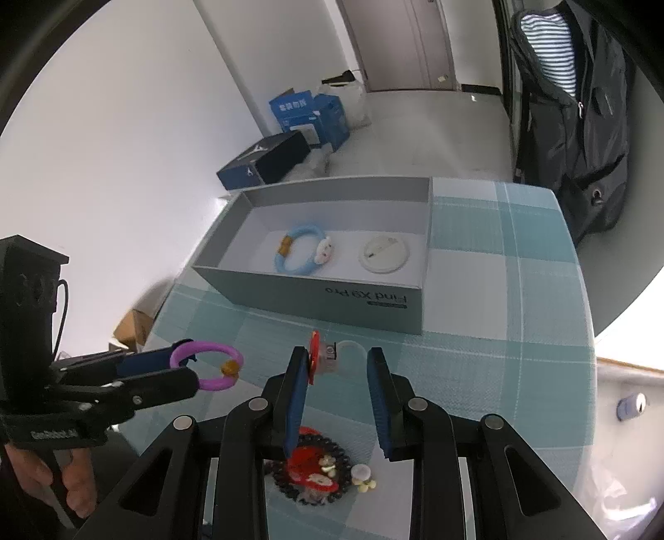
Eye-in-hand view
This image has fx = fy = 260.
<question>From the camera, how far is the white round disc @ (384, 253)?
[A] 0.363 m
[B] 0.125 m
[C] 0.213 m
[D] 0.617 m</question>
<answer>C</answer>
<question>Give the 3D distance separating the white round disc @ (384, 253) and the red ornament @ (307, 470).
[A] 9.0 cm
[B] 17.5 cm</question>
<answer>B</answer>
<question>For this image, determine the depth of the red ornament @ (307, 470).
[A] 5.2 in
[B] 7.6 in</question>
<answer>A</answer>
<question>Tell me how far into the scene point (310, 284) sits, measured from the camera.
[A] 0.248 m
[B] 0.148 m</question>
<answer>B</answer>
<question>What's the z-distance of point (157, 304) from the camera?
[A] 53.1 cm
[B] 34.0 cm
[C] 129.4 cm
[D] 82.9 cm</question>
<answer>D</answer>
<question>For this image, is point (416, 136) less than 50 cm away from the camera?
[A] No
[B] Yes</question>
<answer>A</answer>
